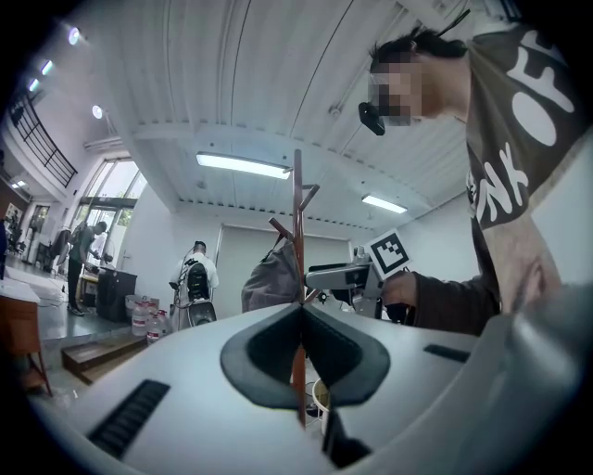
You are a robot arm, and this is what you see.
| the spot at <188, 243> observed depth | 2.6 m |
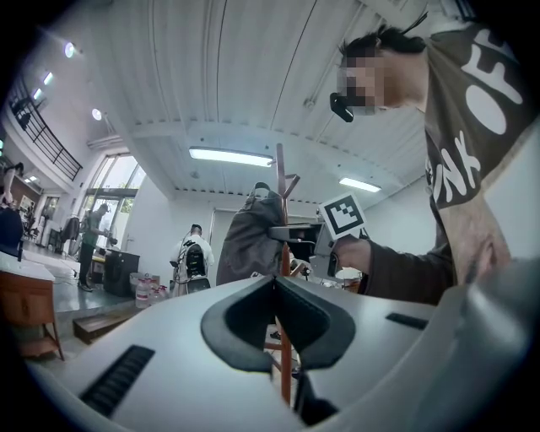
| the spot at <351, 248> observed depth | 0.2 m |
